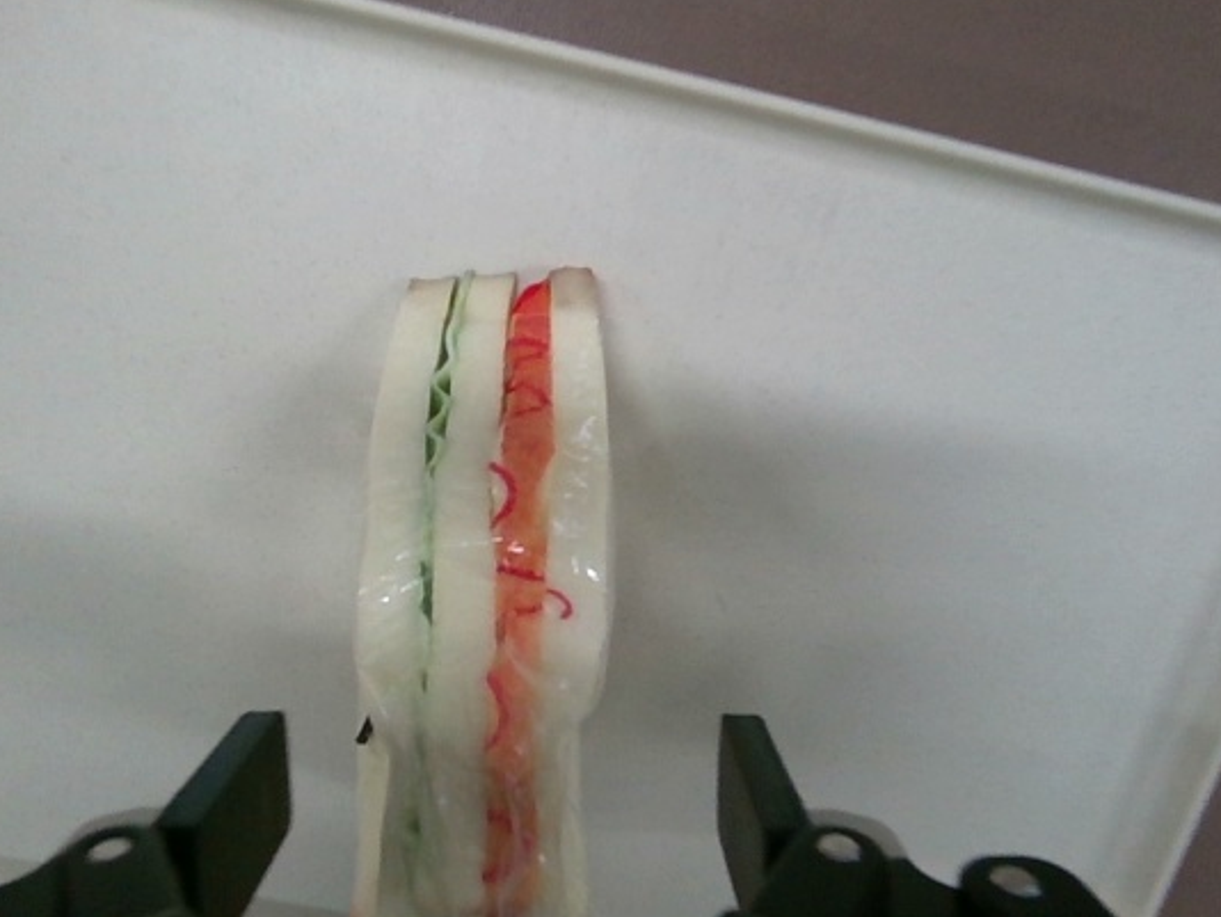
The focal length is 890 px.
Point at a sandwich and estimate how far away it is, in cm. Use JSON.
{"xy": [490, 627], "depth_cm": 16.0}
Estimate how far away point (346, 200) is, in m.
0.215
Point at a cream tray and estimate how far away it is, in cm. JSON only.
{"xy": [115, 351], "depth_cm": 22.3}
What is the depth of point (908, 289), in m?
0.223
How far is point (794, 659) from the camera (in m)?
0.247
